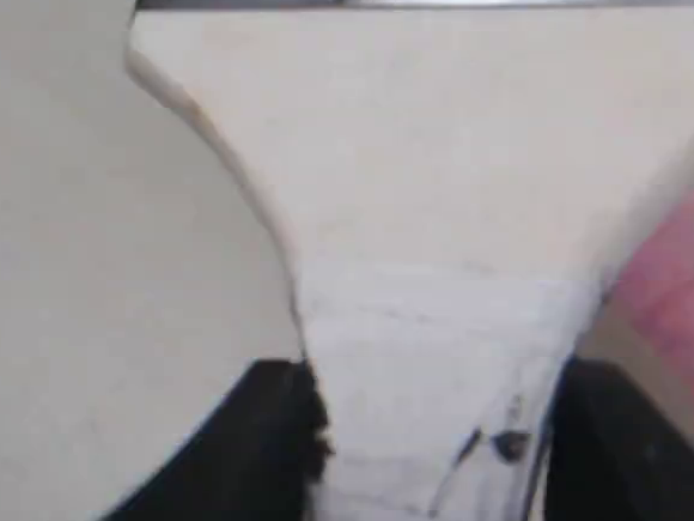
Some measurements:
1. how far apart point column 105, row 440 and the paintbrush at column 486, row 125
24.0 cm
